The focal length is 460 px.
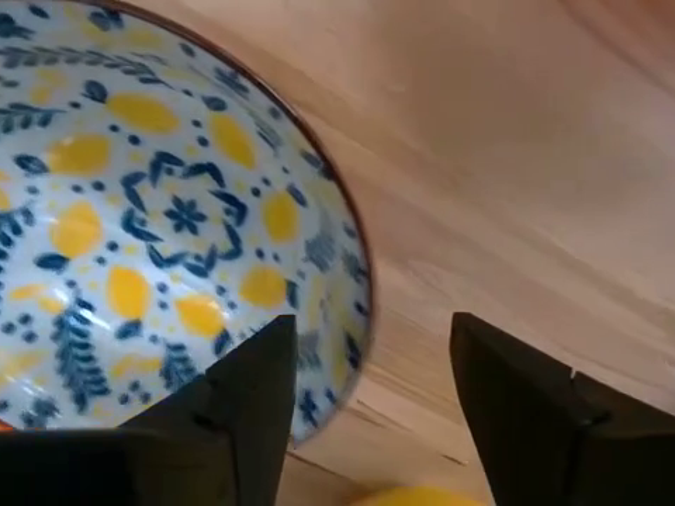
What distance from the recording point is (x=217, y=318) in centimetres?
16.0

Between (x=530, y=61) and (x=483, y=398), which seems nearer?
(x=483, y=398)

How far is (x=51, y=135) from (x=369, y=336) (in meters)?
0.123

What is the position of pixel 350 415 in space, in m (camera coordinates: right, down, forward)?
(0.005, 0.067, 0.188)

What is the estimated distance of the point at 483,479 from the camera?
0.650 ft

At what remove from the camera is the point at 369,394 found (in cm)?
18.2

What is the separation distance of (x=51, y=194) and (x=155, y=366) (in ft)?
0.225

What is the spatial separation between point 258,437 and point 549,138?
0.114 meters

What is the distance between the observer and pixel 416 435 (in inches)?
7.46

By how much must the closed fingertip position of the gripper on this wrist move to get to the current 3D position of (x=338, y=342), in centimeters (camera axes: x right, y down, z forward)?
(-1.0, 1.5, 6.2)

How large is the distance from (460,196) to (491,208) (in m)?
0.011

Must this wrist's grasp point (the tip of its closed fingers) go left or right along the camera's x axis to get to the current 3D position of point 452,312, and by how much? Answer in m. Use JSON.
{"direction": "right", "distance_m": 0.030}

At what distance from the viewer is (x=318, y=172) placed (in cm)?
14.3

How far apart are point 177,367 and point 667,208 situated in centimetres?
17.0

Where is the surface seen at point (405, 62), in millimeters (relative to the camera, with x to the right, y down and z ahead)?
(19, -53, 126)

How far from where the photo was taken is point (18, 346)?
0.526 feet

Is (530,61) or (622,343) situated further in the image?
(622,343)

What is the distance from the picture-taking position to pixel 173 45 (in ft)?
0.424

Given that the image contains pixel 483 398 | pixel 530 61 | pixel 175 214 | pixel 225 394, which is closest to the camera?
pixel 225 394

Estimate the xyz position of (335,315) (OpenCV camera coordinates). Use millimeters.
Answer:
(-1, 23, 166)

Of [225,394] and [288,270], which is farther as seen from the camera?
[288,270]

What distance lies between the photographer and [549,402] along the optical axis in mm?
65

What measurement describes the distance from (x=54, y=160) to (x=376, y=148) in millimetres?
99

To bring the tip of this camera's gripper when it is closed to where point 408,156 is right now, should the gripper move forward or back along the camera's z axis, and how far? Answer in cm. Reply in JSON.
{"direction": "forward", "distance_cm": 2.9}

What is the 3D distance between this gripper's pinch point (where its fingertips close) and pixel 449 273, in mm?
54

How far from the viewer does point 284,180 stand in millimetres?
145

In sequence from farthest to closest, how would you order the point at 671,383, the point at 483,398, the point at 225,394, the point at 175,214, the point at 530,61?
the point at 671,383, the point at 175,214, the point at 530,61, the point at 483,398, the point at 225,394
